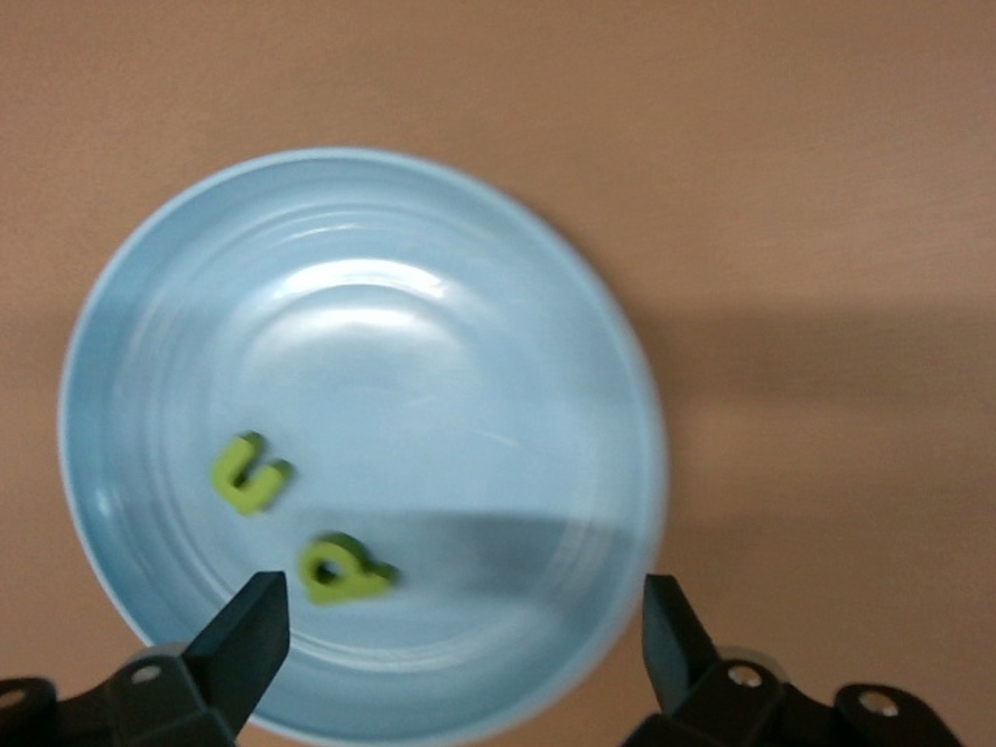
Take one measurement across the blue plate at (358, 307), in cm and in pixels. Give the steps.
True size ~ 19.8 cm
Opposite edges: (61, 447), (662, 447)
Apparent size = 662 - 61 = 601 px
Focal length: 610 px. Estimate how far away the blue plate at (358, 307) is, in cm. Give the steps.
Distance from the camera = focal length * true size / apparent size = 610 * 19.8 / 601 = 20.1 cm
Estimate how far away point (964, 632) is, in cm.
20.2
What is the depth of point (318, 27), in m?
0.20
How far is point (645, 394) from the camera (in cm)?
18.0
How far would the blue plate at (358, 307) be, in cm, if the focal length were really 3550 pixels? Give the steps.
Distance from the camera = focal length * true size / apparent size = 3550 * 19.8 / 601 = 117.0 cm
